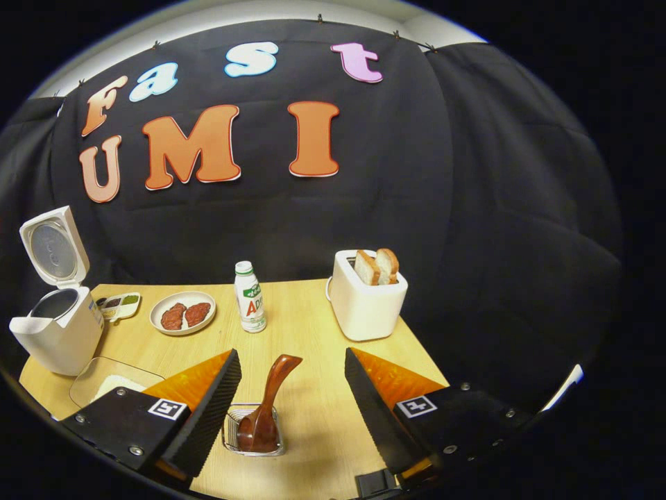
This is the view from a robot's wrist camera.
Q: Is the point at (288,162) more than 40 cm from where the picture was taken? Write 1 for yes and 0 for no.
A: 1
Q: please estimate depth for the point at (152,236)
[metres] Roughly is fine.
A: Somewhere near 0.61 m.
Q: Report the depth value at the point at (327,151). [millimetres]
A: Somewhere near 664 mm.
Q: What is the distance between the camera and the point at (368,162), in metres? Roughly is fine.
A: About 0.71 m.
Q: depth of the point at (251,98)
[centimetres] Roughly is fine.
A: 53 cm from the camera.
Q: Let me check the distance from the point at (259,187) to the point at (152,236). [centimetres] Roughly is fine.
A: ~45 cm
